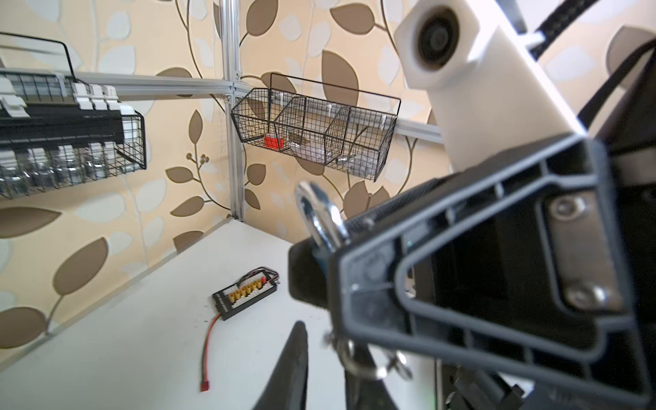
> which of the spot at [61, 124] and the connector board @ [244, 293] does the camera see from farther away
the connector board @ [244, 293]
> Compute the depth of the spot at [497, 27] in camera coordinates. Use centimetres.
8.5 cm
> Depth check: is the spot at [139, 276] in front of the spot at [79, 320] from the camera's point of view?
no
